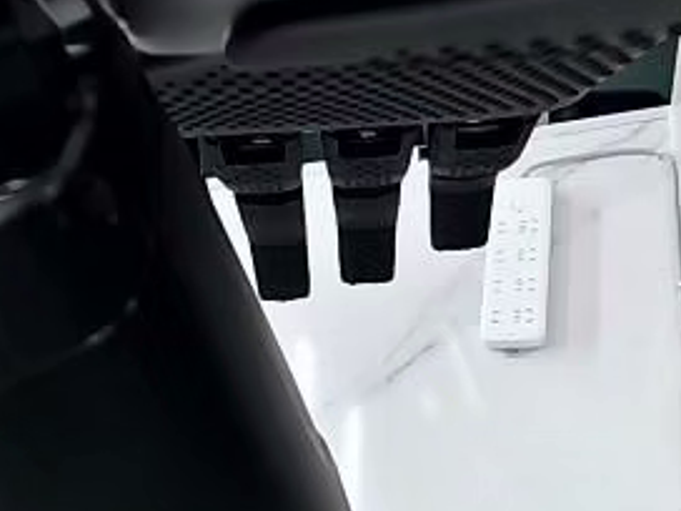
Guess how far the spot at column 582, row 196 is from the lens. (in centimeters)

It's about 93.7 centimeters away.

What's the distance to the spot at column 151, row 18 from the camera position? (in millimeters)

It's 58 millimeters away.

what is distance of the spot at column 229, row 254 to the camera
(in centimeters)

Maybe 6.8 centimeters.

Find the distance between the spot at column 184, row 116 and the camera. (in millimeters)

Roughly 80 millimeters.

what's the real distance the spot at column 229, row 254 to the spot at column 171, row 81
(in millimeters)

Roughly 16 millimeters.

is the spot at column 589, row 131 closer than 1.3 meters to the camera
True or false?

true

